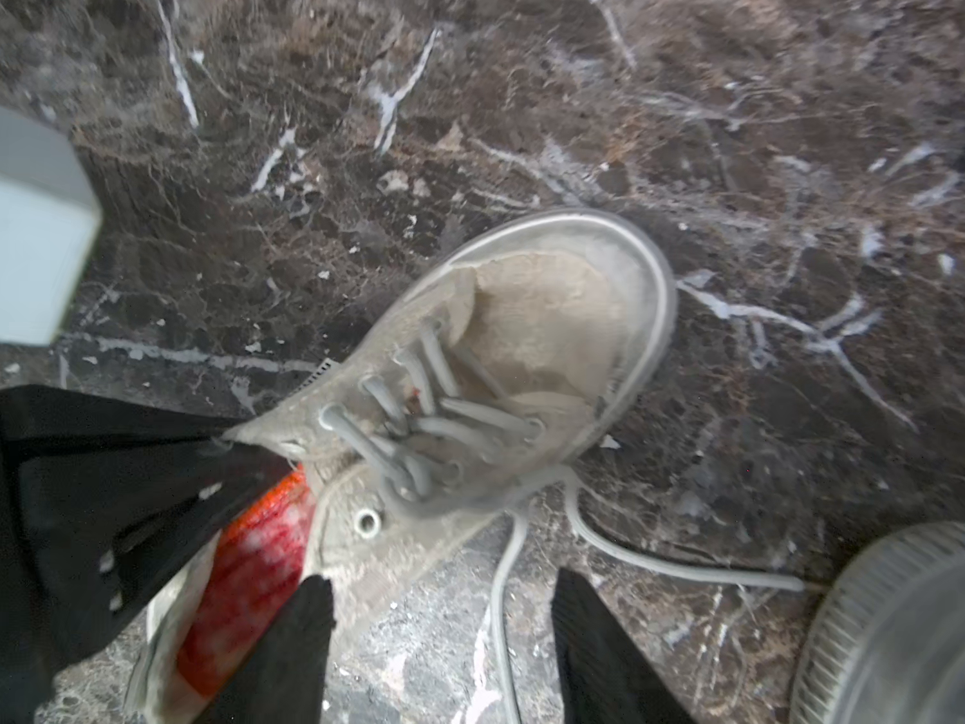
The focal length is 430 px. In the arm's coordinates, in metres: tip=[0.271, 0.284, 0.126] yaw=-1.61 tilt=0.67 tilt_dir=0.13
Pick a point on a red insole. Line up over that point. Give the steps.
Red insole: at (252, 573)
Going straight down, the gripper lands at: (453, 550)
Error right in the picture ≈ -0.072 m
Error up in the picture ≈ -0.013 m
Picture right, in the arm's axes = (cos(yaw), sin(yaw)) = (cos(-1.61), sin(-1.61)) = (-0.039, -0.999)
Picture up, in the arm's axes = (-sin(yaw), cos(yaw)) = (0.999, -0.039)
Move = error right × picture right + error up × picture up = -0.072 × (-0.039, -0.999) + (-0.013) × (0.999, -0.039) = (-0.010, 0.072) m
Target = tip + move = (0.271, 0.284) + (-0.010, 0.072) = (0.261, 0.356) m
Length of the move = √((-0.010)² + 0.072²) = 0.073 m
Lined up already (within 0.02 m)? 0.073 ≥ 0.02, so no
